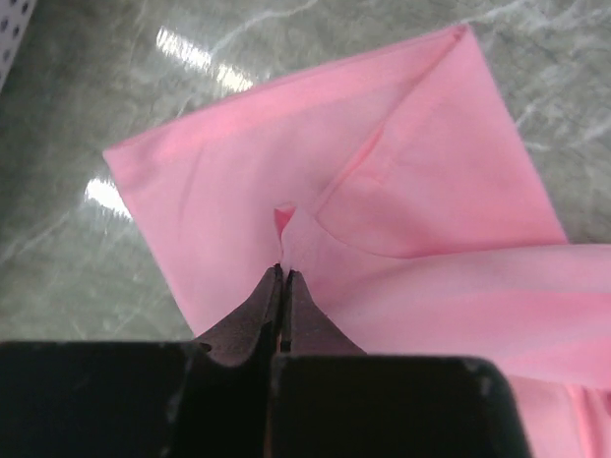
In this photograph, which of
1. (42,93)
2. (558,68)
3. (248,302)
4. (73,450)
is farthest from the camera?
(558,68)

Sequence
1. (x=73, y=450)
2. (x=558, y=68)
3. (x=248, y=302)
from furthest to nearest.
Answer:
(x=558, y=68), (x=248, y=302), (x=73, y=450)

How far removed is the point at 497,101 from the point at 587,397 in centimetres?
19.5

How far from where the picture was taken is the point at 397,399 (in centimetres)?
3.1

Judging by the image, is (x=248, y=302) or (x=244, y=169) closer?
(x=248, y=302)

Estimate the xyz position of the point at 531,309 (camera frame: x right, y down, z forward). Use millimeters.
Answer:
(131, 47, 222)

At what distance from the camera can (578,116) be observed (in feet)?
0.732

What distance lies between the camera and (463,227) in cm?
22.4

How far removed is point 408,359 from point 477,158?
8.32 inches

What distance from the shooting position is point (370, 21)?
200 millimetres

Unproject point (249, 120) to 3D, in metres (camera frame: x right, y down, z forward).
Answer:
(-0.029, -0.057, 0.202)

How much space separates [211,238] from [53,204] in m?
0.084

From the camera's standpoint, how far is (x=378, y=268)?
8.67 inches

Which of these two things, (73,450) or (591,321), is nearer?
(73,450)

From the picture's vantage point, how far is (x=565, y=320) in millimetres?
224

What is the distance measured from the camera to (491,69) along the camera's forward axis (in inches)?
8.34

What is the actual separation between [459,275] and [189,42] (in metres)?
0.191

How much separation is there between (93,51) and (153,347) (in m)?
0.204

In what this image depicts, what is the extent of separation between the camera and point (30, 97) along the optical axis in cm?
18.9

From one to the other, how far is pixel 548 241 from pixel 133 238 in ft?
0.798

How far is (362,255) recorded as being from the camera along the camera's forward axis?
0.220 meters

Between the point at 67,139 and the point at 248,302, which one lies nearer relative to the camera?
the point at 248,302

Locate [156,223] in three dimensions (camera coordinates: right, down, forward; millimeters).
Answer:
(-81, -3, 208)
